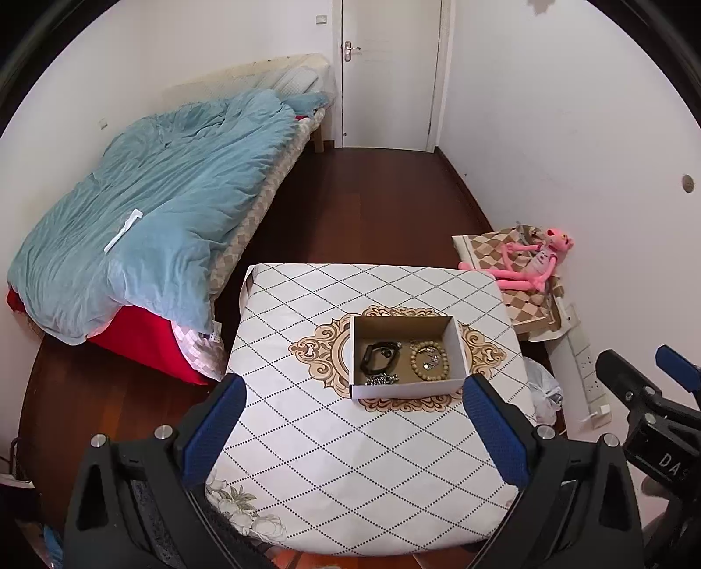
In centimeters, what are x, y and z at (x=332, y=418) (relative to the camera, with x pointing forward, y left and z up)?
(39.8, 3.2, -19.3)

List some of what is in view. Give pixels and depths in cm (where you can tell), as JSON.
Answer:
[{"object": "single table", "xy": [306, 437], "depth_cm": 37.6}, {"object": "blue duvet", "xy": [153, 210]}]

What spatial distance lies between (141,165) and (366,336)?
5.142 ft

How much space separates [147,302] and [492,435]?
0.586 meters

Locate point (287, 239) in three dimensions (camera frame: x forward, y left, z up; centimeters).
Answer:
(136.6, 34.4, 30.8)

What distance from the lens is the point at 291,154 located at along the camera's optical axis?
113.3cm

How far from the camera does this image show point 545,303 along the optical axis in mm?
825

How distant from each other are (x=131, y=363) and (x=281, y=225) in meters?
1.085

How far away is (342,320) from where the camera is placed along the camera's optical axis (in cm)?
51.9

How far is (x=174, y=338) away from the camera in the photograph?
0.528 meters

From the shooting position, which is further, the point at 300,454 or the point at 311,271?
the point at 311,271

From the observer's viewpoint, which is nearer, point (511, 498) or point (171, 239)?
point (511, 498)

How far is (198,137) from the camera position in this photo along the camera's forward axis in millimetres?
1177

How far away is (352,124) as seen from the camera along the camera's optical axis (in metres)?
2.053

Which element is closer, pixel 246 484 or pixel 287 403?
pixel 246 484

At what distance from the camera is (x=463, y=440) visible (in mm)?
369

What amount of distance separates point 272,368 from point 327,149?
2.344 meters

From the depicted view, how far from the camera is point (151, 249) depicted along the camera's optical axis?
0.432 m
